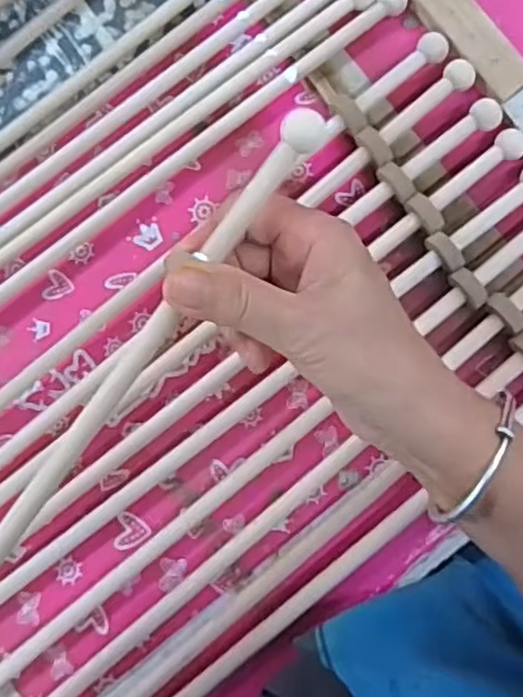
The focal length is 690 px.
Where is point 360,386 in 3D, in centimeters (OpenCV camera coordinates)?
(4.1, 1.4, 28.7)

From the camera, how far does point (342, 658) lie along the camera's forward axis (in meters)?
0.379

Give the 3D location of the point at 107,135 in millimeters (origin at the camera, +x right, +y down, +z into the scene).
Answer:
(-98, -136, 428)

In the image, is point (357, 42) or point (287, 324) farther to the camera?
point (357, 42)

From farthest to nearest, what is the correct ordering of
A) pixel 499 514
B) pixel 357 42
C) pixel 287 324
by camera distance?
1. pixel 357 42
2. pixel 499 514
3. pixel 287 324

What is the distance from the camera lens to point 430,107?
0.399 meters

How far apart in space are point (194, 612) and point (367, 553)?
10.7cm

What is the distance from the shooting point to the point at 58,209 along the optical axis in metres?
0.431

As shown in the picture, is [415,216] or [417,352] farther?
[415,216]

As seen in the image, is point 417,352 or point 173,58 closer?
point 417,352

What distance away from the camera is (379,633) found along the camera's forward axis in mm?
389

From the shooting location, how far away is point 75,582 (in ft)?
1.418

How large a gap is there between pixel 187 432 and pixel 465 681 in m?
0.196

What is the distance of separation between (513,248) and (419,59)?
12.8 centimetres

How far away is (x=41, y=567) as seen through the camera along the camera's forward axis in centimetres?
43.1

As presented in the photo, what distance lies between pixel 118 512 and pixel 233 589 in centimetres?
8.0

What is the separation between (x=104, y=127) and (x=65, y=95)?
0.113 ft

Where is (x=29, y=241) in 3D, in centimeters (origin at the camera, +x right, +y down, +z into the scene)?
(-14.5, -6.9, 43.3)

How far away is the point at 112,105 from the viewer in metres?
0.426

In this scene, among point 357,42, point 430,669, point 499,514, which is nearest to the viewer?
point 499,514

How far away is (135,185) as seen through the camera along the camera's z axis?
0.426 m

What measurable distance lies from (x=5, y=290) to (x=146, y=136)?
130mm

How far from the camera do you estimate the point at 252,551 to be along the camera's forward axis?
426 mm
